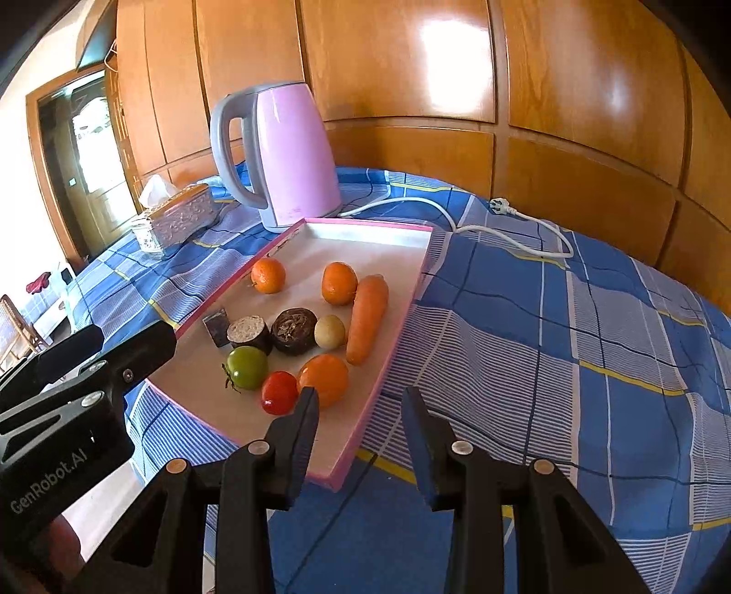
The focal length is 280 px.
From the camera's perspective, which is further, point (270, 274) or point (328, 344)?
point (270, 274)

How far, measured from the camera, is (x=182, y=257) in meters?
0.413

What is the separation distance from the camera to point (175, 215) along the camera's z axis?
0.429 m

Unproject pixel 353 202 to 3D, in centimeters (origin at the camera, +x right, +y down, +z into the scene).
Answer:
(-0.9, -20.7, 47.5)

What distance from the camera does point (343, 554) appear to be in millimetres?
114

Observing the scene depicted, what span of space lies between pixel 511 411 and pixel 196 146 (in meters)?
1.008

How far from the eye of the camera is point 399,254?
1.058 feet

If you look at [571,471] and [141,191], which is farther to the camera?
[141,191]

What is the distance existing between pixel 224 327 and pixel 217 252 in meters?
0.237

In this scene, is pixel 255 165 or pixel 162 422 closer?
pixel 162 422

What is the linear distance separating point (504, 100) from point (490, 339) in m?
0.403

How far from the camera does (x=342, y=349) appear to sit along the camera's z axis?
222mm

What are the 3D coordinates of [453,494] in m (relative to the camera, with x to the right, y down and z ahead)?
(0.027, 0.049, 0.064)

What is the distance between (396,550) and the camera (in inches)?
4.47

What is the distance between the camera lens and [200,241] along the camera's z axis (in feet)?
1.516

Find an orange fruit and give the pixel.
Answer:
[323, 378]

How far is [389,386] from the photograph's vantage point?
198mm

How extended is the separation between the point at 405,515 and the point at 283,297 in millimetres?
229
